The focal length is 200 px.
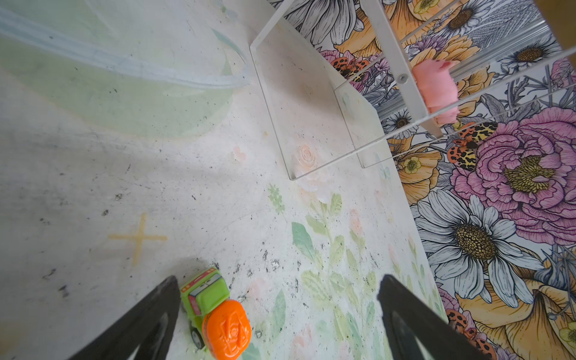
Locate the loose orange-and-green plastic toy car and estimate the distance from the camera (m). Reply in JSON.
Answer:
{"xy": [214, 311], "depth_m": 0.125}

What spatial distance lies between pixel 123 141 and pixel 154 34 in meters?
0.116

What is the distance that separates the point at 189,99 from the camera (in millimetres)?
201

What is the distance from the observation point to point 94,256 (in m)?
0.119

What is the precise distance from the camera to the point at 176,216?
0.518ft

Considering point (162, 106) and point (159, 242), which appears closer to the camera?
point (159, 242)

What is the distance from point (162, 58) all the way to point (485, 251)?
3.008 ft

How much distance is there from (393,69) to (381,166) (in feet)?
1.588

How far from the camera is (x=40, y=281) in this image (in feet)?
0.335

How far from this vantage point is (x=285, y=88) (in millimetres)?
348

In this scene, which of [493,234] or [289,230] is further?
[493,234]

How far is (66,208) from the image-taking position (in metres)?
0.117

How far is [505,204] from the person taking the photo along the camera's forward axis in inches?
23.78

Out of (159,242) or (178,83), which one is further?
(178,83)

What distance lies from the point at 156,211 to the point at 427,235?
861 mm

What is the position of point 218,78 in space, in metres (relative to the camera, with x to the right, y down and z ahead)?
(-0.074, -0.105, 0.240)

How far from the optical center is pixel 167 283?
0.085 m

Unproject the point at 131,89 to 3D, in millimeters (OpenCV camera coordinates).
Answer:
(-122, -64, 165)
